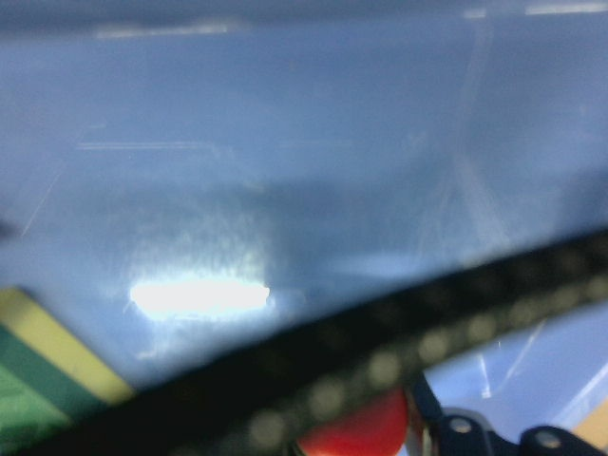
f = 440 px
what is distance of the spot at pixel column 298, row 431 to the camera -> 0.101 meters
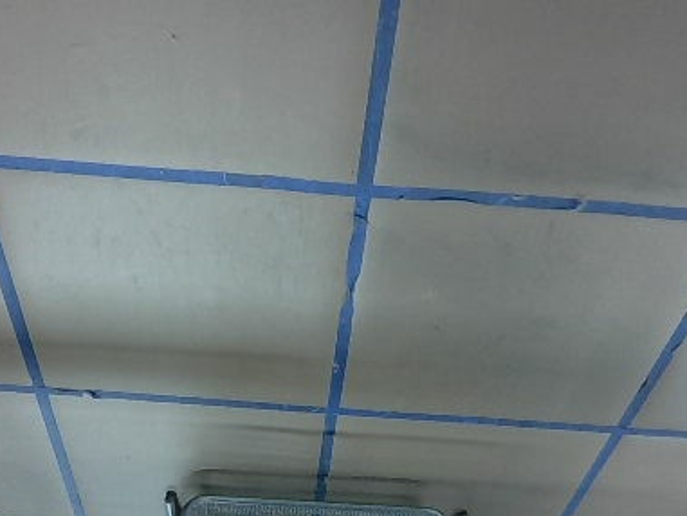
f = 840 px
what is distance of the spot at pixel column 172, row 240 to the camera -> 0.546 meters
